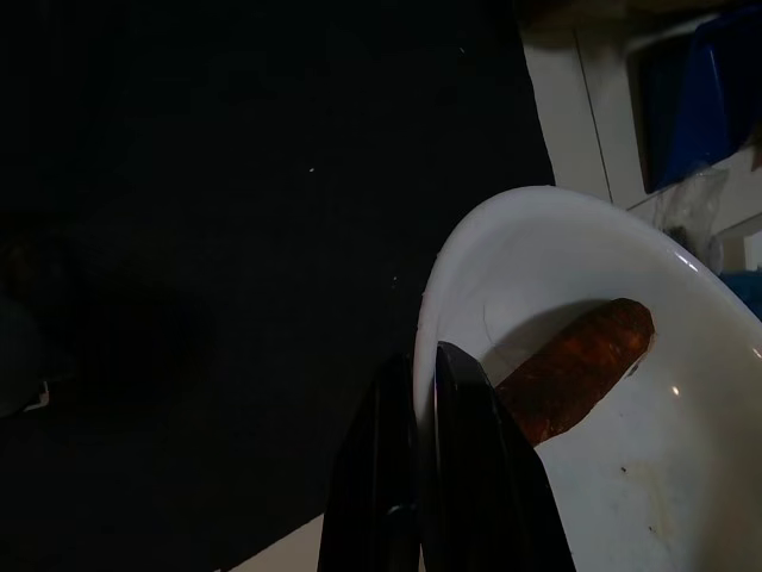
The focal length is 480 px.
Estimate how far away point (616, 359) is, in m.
0.142
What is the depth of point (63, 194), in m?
0.502
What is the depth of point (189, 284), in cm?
55.3
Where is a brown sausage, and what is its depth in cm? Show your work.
Pixel: (578, 364)
Edges: (555, 335), (605, 395)
Span in pixels = sqrt((605 - 555)^2 + (395 - 335)^2) = 78 px
Actual span: about 2.2 cm
Depth = focal length * actual span / span in pixels = 480 * 2.2 / 78 = 13.5 cm
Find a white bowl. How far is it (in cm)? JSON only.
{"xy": [619, 478], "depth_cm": 15.2}
